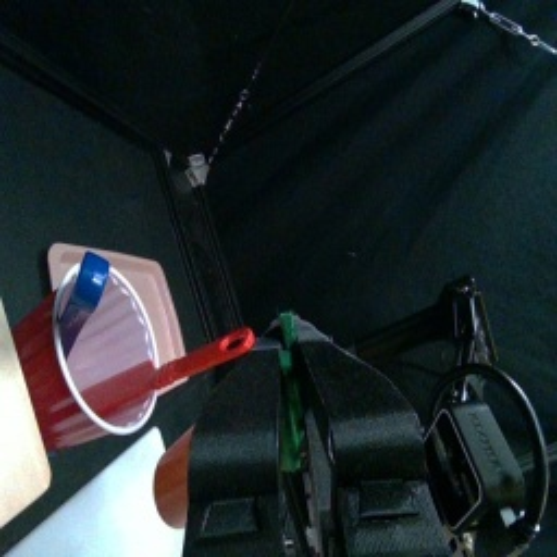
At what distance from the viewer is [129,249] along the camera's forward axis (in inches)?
18.76

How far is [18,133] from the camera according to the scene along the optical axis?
1.154 feet

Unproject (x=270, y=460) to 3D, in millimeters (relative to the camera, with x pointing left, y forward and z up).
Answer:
(2, 70, -28)

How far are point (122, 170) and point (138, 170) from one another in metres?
0.044

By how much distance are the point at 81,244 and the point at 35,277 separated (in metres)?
0.076

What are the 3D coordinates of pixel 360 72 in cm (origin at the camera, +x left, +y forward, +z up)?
(-18.7, 78.7, 36.3)

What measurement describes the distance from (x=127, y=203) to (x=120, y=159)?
58mm

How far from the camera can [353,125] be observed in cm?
79.1

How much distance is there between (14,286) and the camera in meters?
0.297

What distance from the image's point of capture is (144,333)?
285 mm

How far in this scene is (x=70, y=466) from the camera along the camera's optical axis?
0.295 meters

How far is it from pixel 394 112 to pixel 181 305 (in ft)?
1.874

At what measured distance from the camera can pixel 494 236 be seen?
0.714 metres

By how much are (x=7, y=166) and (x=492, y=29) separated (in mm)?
900

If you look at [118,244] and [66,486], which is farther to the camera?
[118,244]

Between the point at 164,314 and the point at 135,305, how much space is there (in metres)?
0.233

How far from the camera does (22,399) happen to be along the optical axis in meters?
0.166

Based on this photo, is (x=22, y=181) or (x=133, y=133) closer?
(x=22, y=181)

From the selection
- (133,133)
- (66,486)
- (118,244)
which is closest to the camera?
(66,486)

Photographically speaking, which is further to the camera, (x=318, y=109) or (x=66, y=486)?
(x=318, y=109)

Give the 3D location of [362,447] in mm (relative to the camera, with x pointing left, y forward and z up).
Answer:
(-17, 71, -26)

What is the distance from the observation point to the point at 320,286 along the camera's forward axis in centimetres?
79.6

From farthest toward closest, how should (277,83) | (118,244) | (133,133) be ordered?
(277,83) → (133,133) → (118,244)
